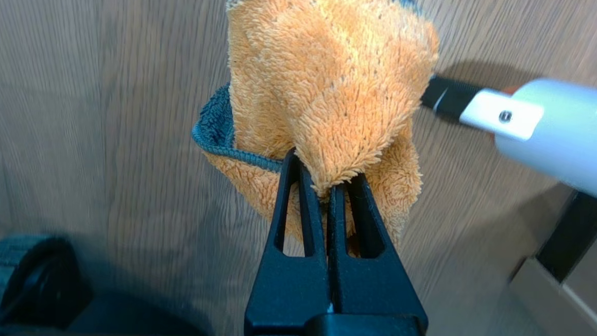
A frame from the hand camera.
Q1. How far is the point at column 419, row 216 from me, looking through this camera? Report lengths in centimeters. Round it.
A1. 44 cm

Q2. How far is the point at column 166, row 267 from me, looking through this camera? Report lengths in centimeters. Round it.
A2. 47 cm

Q3. How far is the point at column 31, row 214 from me, looking through this camera? Report lengths in centimeters. Round it.
A3. 44 cm

Q4. How far is the point at column 476, row 287 from me, looking through this camera? Report lengths in centimeters. Round it.
A4. 49 cm

Q5. How far is the point at column 476, row 247 from me, looking through this camera? Report lengths in centimeters. Round it.
A5. 46 cm

Q6. How far is the point at column 74, row 23 from me, looking through this camera? Report lengths in centimeters. Round it.
A6. 34 cm

